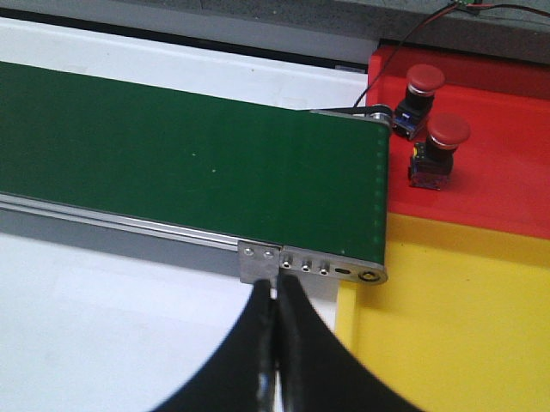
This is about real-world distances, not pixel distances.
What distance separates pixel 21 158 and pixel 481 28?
48.0cm

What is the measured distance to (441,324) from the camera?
356 mm

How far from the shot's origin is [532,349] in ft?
1.137

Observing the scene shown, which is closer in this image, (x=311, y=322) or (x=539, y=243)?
(x=311, y=322)

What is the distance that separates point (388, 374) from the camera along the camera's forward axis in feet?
1.088

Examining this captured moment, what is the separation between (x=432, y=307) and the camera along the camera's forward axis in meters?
0.365

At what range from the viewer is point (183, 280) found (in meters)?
0.375

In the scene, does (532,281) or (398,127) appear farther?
(398,127)

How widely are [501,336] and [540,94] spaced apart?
1.085 ft

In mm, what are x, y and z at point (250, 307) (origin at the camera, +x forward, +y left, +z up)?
(94, 5, -25)

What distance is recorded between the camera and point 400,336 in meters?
0.350

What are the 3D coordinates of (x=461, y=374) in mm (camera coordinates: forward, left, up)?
(333, -147, -139)

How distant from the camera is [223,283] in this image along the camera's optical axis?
375 millimetres

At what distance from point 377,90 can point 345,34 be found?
8.5cm

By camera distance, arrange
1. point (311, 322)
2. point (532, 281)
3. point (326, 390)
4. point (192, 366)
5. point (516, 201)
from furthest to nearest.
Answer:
1. point (516, 201)
2. point (532, 281)
3. point (192, 366)
4. point (311, 322)
5. point (326, 390)

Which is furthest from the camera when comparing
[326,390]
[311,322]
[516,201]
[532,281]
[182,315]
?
[516,201]

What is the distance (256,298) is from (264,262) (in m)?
0.238

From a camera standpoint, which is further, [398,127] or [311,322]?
[398,127]

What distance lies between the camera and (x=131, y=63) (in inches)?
21.54

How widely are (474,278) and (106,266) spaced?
0.330 metres

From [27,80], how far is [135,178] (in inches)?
6.82

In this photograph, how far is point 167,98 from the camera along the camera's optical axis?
1.336 ft

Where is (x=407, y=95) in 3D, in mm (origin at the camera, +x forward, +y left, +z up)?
(448, -143, 106)
